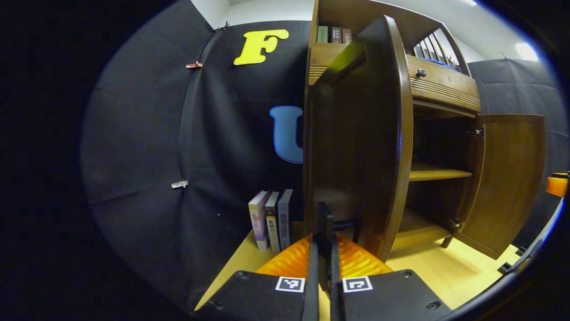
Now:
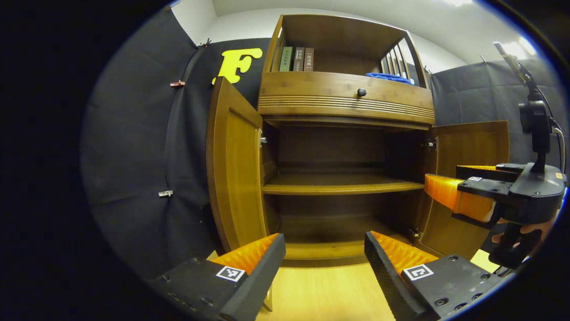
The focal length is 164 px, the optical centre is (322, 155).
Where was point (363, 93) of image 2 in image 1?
[422, 73]
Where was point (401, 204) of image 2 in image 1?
[440, 195]
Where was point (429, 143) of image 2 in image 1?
[476, 131]
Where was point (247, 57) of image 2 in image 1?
[273, 37]
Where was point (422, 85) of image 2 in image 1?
[465, 73]
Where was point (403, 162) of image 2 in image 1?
[444, 150]
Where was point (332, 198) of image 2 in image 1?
hidden
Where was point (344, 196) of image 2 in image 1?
hidden
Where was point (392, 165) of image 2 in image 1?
[431, 154]
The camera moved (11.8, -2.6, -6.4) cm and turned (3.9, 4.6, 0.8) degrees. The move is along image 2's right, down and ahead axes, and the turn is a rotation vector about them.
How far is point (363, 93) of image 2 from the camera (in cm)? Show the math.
In image 1: (422, 73)
Lens distortion: too large to triangulate
Depth by eye ≈ 41.9 cm
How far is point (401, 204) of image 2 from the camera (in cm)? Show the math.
In image 1: (440, 195)
Lens distortion: too large to triangulate
Depth by eye ≈ 66.9 cm
